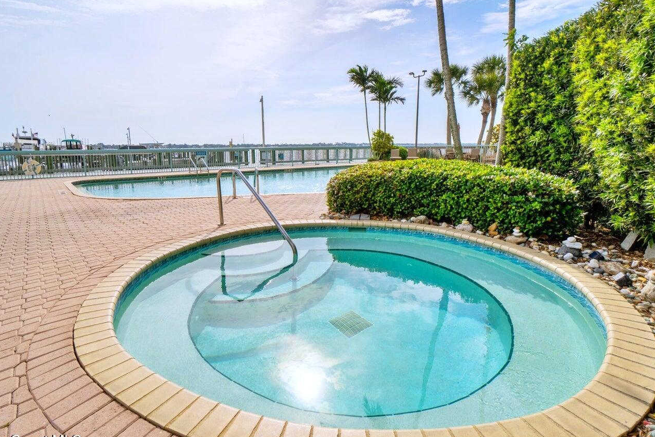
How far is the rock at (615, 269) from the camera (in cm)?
296.3
